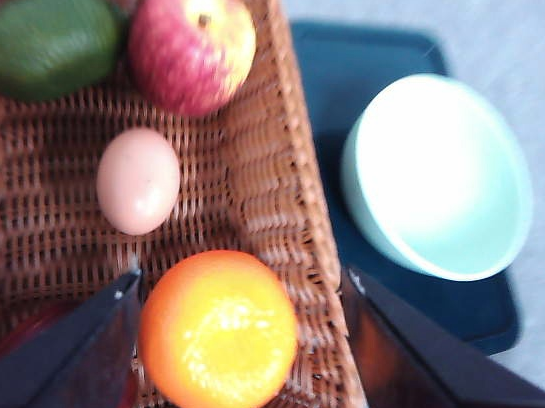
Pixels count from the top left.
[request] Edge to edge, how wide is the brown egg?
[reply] 4.3 cm.
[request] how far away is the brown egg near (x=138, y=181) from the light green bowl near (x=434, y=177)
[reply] 23.8 cm.
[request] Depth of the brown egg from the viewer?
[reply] 23.5 cm.
